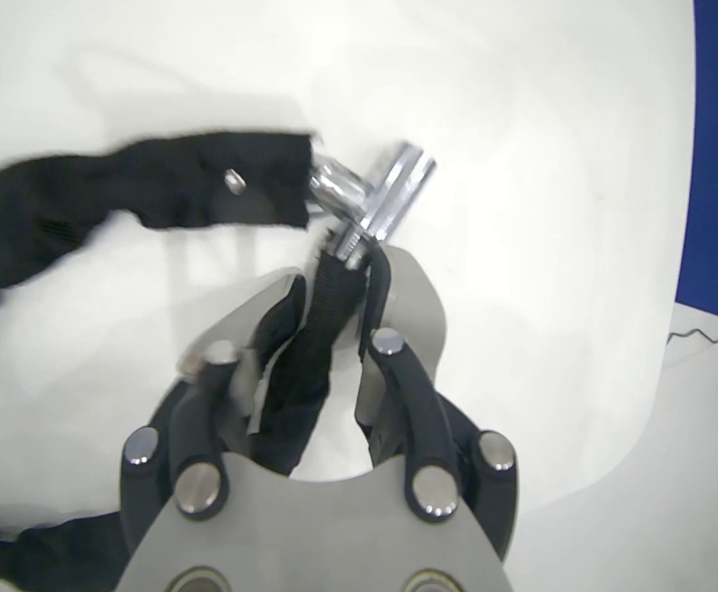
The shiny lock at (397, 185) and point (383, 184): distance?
0.5 centimeters
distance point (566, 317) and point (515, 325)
3.2 centimeters
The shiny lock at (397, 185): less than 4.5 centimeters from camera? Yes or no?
no
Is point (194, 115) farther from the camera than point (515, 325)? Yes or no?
no
